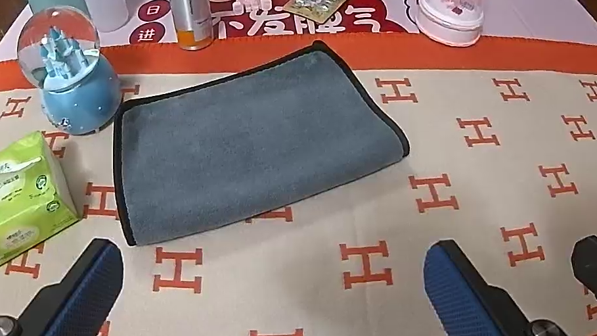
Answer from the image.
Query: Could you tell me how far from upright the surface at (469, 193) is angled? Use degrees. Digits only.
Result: 90
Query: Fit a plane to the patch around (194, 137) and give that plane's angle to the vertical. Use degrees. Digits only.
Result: 89
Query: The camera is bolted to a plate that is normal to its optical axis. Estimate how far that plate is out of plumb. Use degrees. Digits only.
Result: 56
